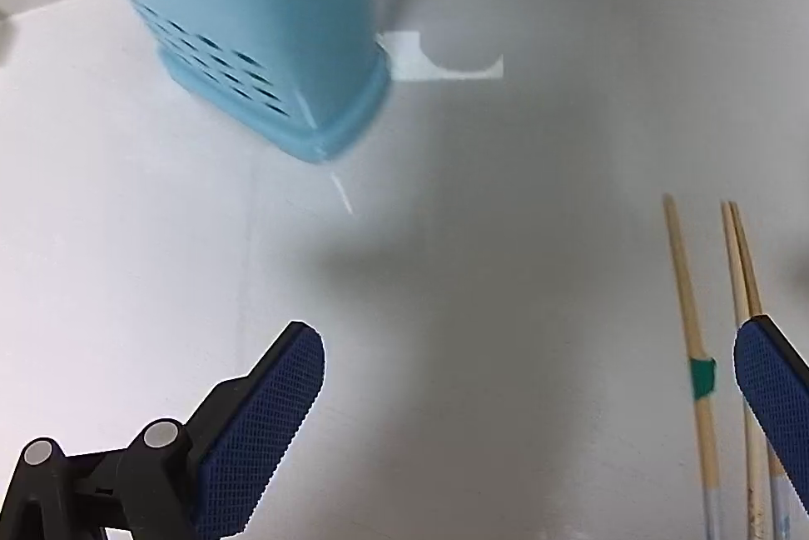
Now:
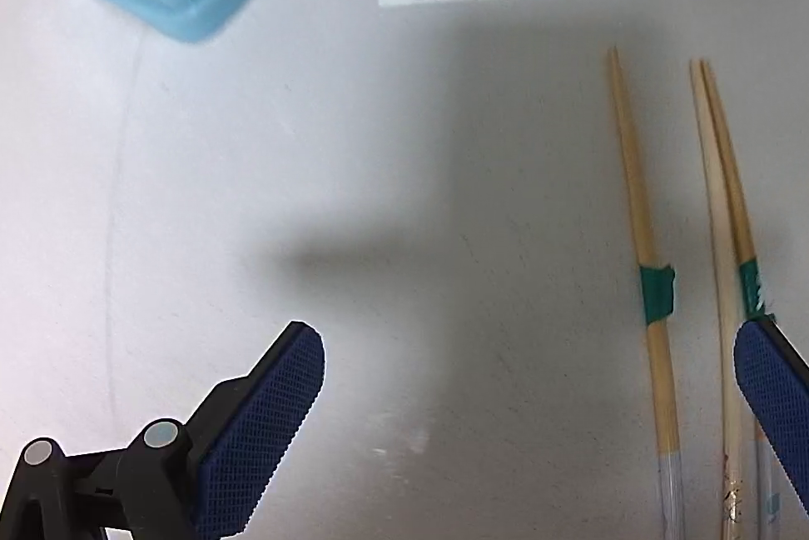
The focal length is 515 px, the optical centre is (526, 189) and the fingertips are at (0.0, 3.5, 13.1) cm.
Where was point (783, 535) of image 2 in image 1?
out of view
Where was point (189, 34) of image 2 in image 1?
[312, 156]
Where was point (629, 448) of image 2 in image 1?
[681, 487]
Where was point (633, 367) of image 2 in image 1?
[684, 429]
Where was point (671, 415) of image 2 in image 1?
[714, 463]
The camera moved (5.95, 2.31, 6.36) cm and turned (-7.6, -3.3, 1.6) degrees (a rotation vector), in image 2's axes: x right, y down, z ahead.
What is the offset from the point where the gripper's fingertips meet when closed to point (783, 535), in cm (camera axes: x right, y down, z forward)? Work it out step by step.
Same point in image 1: out of view, so can't triangulate
Estimated depth ≈ 16.3 cm
Right of the camera ≈ 11.1 cm
Down from the camera ≈ 14.9 cm
Offset = (right, down, depth) - fingertips = (11.1, 14.9, 16.3) - (0.0, 3.5, 13.1) = (11.1, 11.4, 3.2) cm
Between the fingers? no
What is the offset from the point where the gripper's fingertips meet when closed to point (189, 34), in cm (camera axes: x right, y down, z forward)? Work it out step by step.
Same point in image 1: (312, 156)
Lens distortion: too large to triangulate
Estimated depth ≈ 19.6 cm
Right of the camera ≈ -15.8 cm
Down from the camera ≈ -7.2 cm
Offset = (right, down, depth) - fingertips = (-15.8, -7.2, 19.6) - (0.0, 3.5, 13.1) = (-15.8, -10.7, 6.5) cm
Between the fingers? no
